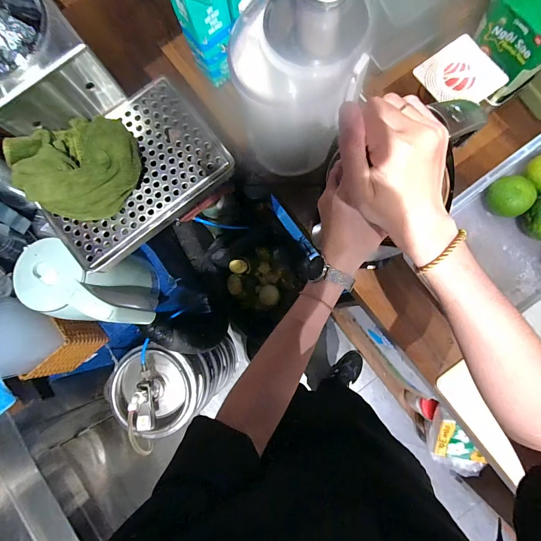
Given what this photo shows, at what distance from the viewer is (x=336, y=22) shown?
0.438 metres

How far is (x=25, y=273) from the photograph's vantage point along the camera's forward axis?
537 mm

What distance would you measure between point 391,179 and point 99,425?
94.2 cm

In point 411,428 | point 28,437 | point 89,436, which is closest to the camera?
point 28,437

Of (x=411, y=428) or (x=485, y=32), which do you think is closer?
(x=485, y=32)

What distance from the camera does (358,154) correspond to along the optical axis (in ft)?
0.745

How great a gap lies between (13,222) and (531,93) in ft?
3.417

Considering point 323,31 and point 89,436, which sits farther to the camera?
point 89,436

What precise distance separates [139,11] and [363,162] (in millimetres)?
697

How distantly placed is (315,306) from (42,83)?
38.3cm

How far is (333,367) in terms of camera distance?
1299 millimetres

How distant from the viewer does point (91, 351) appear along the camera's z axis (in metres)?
0.732

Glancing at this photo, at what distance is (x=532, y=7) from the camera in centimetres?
45.6

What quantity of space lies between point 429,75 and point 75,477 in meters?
1.059

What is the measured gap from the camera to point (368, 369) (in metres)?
1.307

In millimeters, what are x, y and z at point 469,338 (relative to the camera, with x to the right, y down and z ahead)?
(167, 57, 262)

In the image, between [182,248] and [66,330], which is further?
[182,248]

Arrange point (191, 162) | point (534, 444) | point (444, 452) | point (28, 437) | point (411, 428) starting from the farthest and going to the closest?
point (411, 428) > point (444, 452) > point (28, 437) > point (191, 162) > point (534, 444)

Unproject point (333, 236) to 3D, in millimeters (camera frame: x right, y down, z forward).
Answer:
(70, -38, 344)

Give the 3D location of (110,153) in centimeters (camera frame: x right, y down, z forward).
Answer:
(-18.3, -13.4, 35.9)

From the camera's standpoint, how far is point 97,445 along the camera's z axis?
0.808 metres

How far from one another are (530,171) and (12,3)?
2.466ft

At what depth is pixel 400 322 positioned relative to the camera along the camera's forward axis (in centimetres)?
57.5
